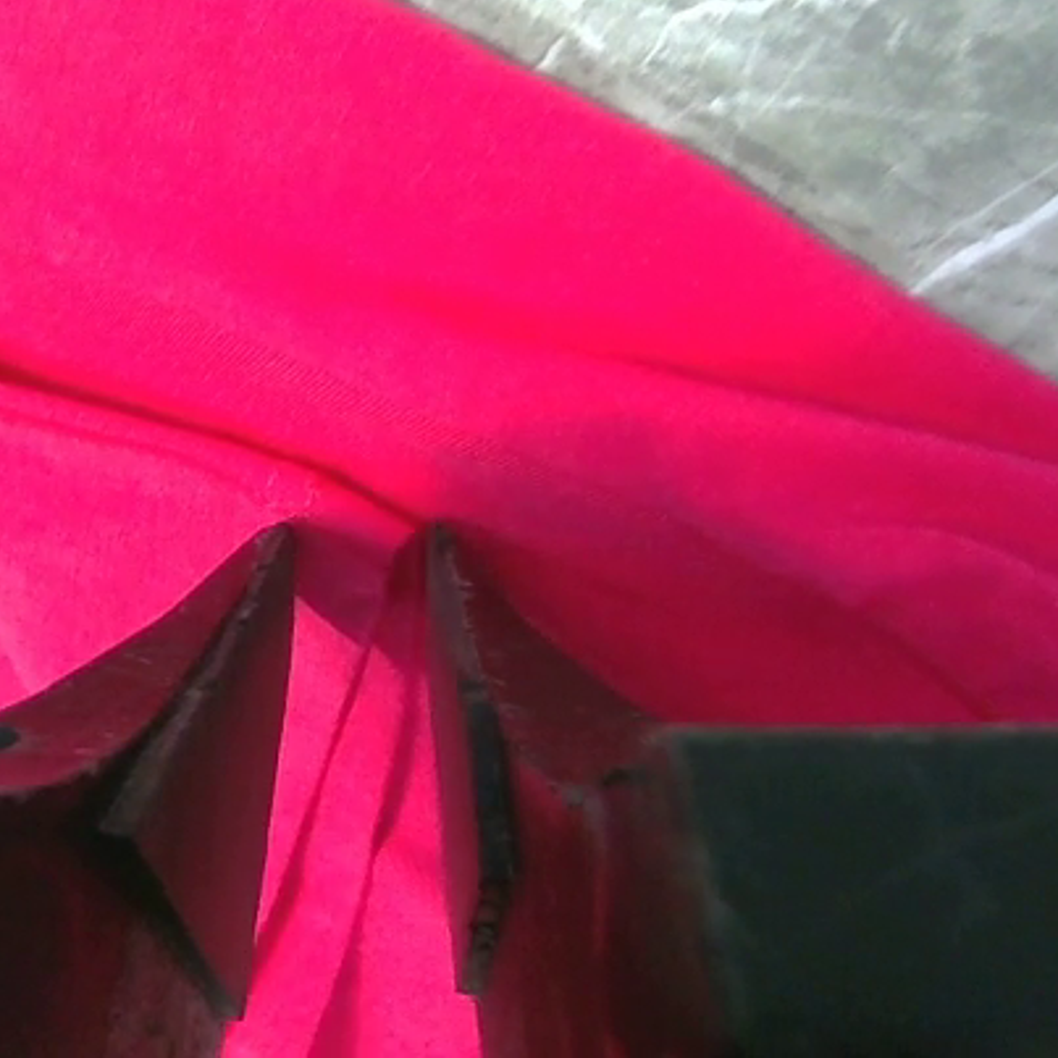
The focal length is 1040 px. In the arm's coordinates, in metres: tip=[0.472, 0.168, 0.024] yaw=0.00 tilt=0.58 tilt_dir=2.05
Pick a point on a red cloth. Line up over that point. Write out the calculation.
Red cloth: pixel (158, 245)
Where the gripper would land: (356, 550)
Error right in the picture ≈ -0.028 m
Error up in the picture ≈ 0.042 m
Picture right, in the arm's axes = (cos(yaw), sin(yaw)) = (cos(0.00), sin(0.00)) = (1.000, 0.000)
Picture up, in the arm's axes = (-sin(yaw), cos(yaw)) = (0.000, 1.000)
Move = error right × picture right + error up × picture up = -0.028 × (1.000, 0.000) + 0.042 × (0.000, 1.000) = (-0.028, 0.042) m
New position = tip + move = (0.472, 0.168) + (-0.028, 0.042) = (0.444, 0.210) m
Length of the move = √((-0.028)² + 0.042²) = 0.050 m
Already lined up (within 0.02 m)? 0.050 ≥ 0.02, so no
